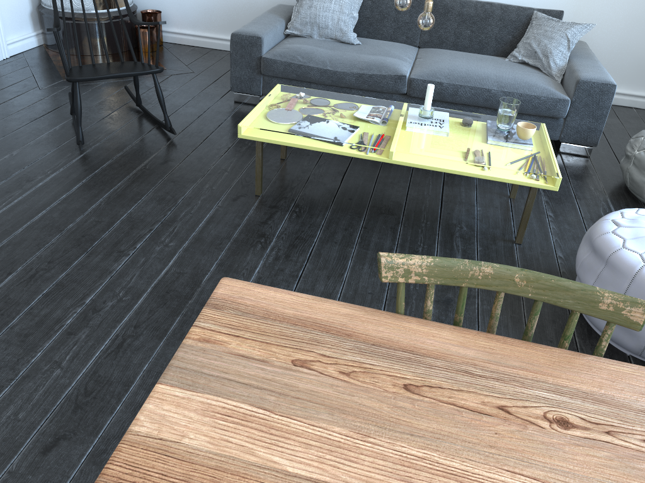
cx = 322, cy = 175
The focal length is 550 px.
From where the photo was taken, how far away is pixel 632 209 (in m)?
2.18

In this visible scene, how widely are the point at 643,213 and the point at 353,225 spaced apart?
118cm

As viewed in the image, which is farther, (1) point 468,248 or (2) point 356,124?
(2) point 356,124

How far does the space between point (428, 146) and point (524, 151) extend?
2.01 metres

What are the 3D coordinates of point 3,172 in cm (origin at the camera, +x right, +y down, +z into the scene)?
(-159, -1, 276)

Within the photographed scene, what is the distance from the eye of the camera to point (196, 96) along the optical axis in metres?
3.86

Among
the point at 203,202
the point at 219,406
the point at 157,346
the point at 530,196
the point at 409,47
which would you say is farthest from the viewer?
the point at 409,47

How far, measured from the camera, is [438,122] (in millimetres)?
12337

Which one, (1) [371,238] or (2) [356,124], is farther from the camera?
(2) [356,124]

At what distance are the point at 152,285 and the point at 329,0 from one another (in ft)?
8.09

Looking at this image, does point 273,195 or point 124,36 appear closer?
point 273,195

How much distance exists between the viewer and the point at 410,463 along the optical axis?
2.50 feet

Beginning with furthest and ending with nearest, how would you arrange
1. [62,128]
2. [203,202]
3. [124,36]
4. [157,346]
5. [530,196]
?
[124,36] > [62,128] > [203,202] > [530,196] > [157,346]

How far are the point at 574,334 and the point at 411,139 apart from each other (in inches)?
400

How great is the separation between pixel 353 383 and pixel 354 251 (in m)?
1.55

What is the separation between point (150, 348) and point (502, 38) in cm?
315

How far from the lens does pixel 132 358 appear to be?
1791mm

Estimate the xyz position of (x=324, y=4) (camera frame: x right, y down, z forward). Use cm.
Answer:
(1, -118, 383)

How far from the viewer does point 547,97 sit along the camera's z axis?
3282mm

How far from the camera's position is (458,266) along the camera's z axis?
1.01 meters

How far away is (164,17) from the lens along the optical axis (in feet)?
16.0

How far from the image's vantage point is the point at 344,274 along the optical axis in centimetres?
225

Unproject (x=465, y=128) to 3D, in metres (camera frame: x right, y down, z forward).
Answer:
(3.16, -1.04, 12.28)
